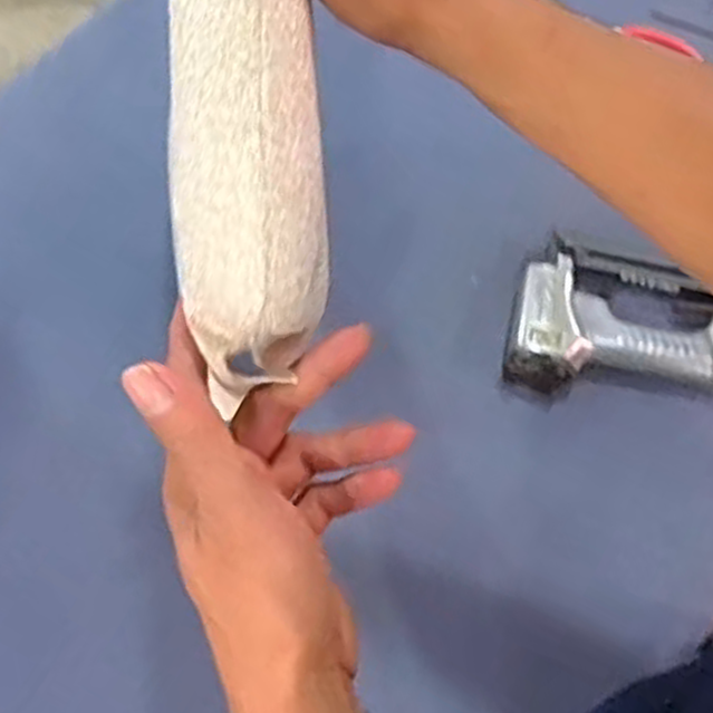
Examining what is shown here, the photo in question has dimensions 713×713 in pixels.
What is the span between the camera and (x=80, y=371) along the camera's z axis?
720 millimetres

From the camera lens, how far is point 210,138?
0.295 m

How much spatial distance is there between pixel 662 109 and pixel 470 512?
39.4 centimetres

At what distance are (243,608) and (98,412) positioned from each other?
18.16 inches

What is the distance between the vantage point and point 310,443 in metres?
0.363

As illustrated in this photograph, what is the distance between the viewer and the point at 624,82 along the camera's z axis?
0.329 meters

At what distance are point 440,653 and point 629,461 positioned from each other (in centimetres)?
20.1

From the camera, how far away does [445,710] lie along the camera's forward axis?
61.4 cm

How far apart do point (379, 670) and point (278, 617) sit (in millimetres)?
363

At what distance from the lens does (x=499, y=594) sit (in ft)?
2.111

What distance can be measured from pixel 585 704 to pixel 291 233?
45.7 cm

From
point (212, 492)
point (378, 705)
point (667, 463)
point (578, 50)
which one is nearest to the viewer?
point (212, 492)

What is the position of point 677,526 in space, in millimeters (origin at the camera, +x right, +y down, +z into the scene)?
(232, 123, 656)

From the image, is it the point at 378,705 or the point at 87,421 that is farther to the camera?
the point at 87,421

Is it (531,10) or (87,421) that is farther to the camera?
(87,421)

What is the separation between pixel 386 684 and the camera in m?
0.615

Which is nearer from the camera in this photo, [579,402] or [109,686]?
[109,686]

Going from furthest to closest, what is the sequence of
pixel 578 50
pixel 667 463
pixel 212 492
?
pixel 667 463 → pixel 578 50 → pixel 212 492

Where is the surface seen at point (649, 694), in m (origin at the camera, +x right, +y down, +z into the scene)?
(0.169, 0.196, 0.524)

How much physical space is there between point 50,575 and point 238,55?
489mm

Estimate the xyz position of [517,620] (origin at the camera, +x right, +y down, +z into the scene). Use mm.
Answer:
(113, 188, 637)

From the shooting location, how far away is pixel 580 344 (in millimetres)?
678

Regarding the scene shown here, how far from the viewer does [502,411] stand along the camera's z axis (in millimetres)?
692
